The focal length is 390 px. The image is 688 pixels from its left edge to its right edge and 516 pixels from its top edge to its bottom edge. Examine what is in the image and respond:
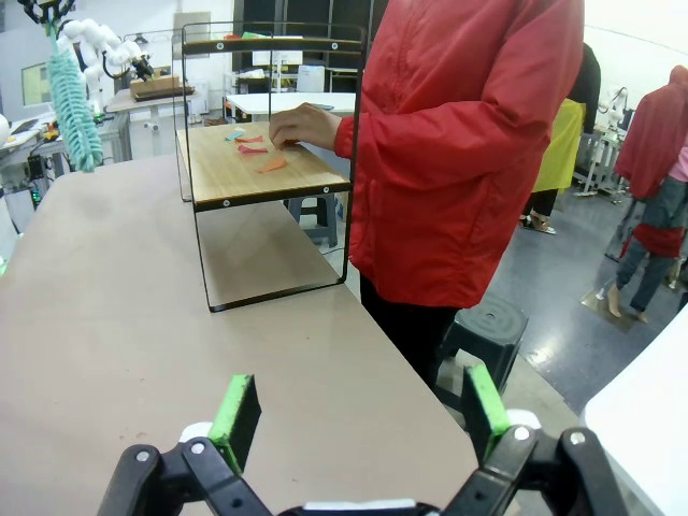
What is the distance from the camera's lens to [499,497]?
0.07m

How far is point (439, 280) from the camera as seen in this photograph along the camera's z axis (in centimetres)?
62.3

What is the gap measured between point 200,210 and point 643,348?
2.11 m

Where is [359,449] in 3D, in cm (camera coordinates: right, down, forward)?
(1.4, 17.7, 35.1)

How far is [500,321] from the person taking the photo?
1.19 m

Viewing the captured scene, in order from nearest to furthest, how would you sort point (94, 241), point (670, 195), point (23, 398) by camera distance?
1. point (23, 398)
2. point (94, 241)
3. point (670, 195)

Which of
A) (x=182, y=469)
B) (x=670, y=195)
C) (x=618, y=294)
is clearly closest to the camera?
(x=182, y=469)

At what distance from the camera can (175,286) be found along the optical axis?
54.3 cm

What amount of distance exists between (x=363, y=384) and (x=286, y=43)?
0.39 m

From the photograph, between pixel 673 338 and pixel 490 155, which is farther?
pixel 673 338

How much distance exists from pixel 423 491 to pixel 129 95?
2.93 meters

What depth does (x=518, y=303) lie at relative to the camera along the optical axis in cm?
184.6

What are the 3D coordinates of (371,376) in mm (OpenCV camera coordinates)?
(30, 124, 433)

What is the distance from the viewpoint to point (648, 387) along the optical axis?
411mm

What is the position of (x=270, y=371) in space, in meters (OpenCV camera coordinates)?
(-0.086, 0.117, 0.428)

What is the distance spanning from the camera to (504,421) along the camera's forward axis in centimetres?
9.9

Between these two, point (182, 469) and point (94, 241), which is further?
point (94, 241)

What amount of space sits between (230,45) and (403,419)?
1.408 feet

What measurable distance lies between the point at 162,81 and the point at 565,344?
2.78m

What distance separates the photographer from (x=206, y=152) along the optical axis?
585 millimetres

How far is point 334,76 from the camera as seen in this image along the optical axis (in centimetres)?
623.8

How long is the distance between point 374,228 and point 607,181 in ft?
13.85

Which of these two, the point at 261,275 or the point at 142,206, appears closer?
the point at 261,275
